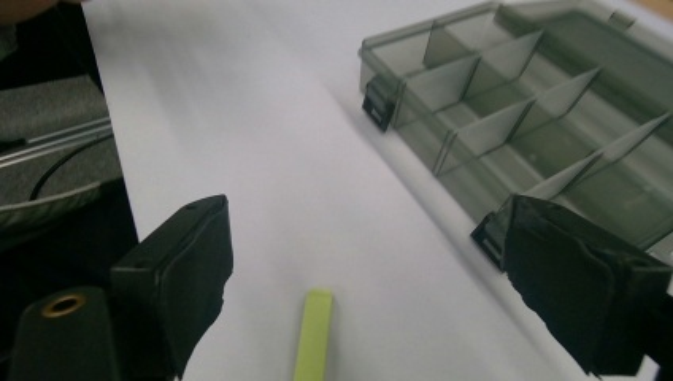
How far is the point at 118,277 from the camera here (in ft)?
0.198

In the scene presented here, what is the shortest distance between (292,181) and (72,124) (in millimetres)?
1387

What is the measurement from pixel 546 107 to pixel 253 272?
21.7cm

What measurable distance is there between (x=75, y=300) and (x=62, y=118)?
1.550 m

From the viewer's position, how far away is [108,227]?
29.3cm

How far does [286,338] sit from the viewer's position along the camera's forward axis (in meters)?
0.170

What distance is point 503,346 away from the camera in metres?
0.170

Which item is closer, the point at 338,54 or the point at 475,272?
the point at 475,272

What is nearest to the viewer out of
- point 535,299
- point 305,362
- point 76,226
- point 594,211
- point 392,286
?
point 535,299

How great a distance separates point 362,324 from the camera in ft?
0.572

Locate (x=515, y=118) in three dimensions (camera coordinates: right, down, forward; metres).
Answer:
(0.114, -0.046, 0.218)

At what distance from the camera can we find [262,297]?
0.593 feet

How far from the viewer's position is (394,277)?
0.189 m

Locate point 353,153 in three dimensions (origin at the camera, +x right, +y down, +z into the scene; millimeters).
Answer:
(12, -25, 237)

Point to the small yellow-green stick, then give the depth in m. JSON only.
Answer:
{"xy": [315, 337], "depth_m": 0.163}

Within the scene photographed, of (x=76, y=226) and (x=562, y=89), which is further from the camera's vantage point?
(x=76, y=226)

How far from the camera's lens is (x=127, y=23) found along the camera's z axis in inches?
12.42

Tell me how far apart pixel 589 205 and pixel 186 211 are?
229mm
